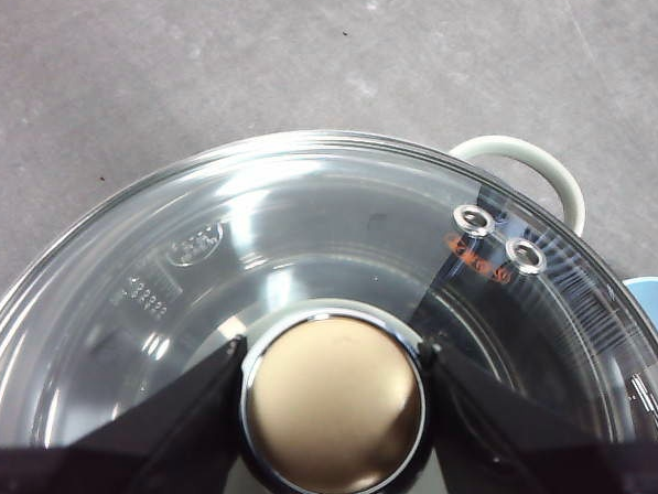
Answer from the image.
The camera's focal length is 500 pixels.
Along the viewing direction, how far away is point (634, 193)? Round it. ~36 centimetres
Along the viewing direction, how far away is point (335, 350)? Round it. ~11 centimetres
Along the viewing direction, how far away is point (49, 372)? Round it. ~18 centimetres
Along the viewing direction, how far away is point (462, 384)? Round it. ~10 centimetres
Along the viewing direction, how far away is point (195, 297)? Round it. ~21 centimetres
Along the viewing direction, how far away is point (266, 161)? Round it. ~20 centimetres
